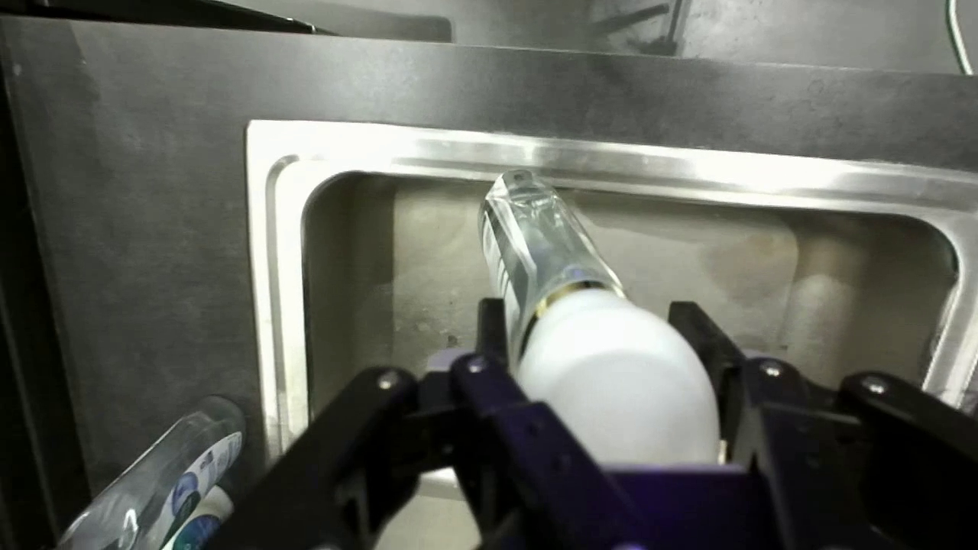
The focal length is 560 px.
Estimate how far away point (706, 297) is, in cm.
54.1
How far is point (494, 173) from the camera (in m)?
0.413
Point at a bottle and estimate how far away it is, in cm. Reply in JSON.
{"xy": [134, 516], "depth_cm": 36.9}
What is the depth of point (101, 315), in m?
0.471
